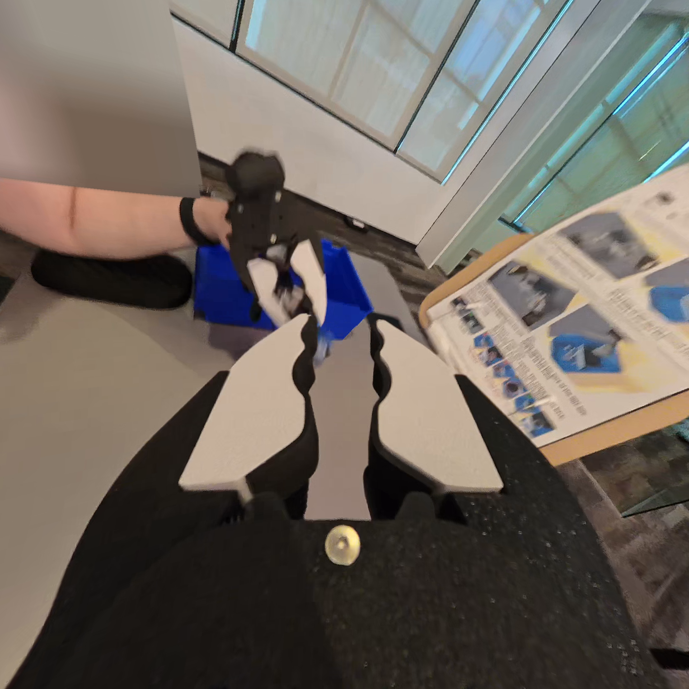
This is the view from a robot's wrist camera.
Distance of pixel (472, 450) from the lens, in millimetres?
The depth is 69 millimetres.
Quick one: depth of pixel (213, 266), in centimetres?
Roughly 55.2 centimetres from the viewpoint.
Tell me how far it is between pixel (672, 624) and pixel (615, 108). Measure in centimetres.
Approximately 451.5 centimetres.
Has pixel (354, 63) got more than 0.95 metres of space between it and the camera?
yes
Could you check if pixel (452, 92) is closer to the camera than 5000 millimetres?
yes
